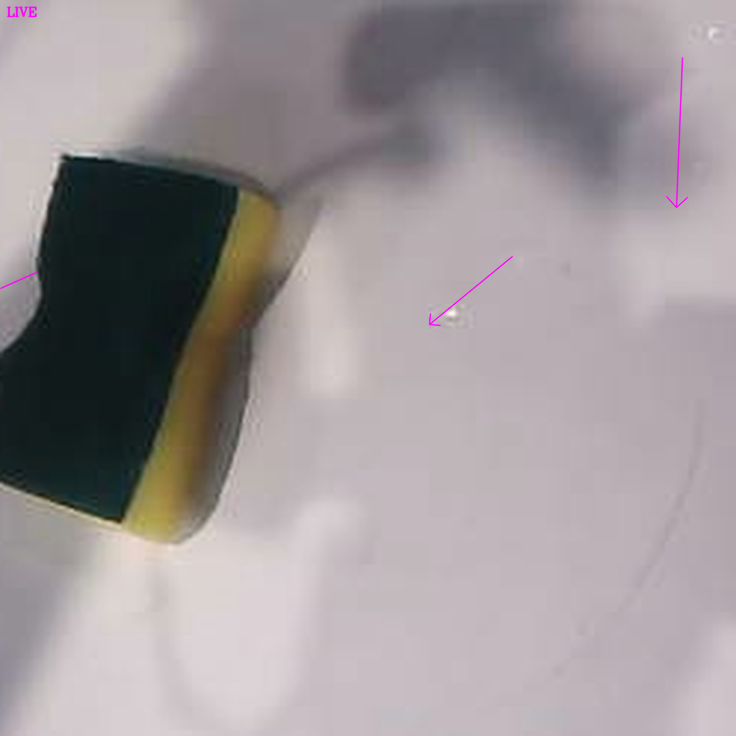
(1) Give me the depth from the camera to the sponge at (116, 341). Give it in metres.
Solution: About 0.388 m.
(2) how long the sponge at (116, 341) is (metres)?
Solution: About 0.106 m.
